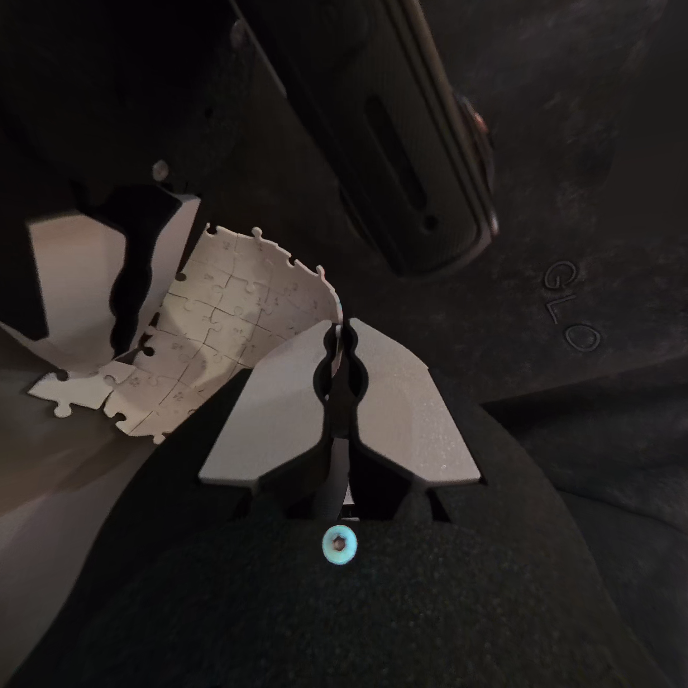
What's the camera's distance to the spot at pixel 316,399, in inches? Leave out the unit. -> 3.3
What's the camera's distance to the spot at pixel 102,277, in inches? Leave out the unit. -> 3.7
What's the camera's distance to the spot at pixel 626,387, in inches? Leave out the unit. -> 8.9
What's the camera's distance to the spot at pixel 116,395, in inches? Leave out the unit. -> 5.8
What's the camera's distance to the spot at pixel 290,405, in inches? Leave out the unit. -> 3.2
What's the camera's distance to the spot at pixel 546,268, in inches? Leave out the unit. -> 8.5
